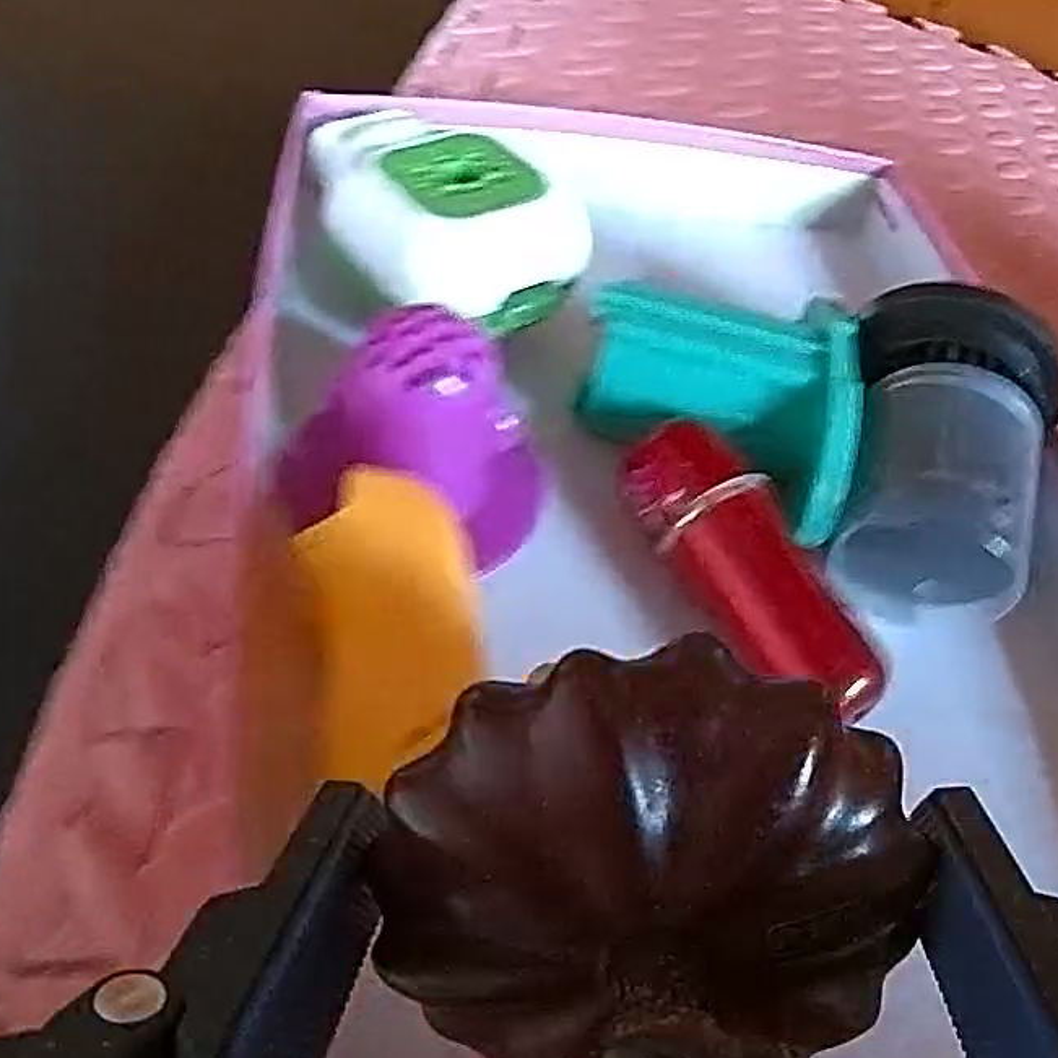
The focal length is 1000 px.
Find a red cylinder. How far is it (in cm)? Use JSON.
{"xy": [751, 572], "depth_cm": 19.5}
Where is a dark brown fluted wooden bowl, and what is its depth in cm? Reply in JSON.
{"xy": [654, 865], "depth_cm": 9.8}
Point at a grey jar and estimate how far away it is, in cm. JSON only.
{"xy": [946, 459], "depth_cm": 20.0}
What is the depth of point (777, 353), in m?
0.217
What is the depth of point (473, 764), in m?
0.105
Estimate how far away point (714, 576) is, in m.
0.197
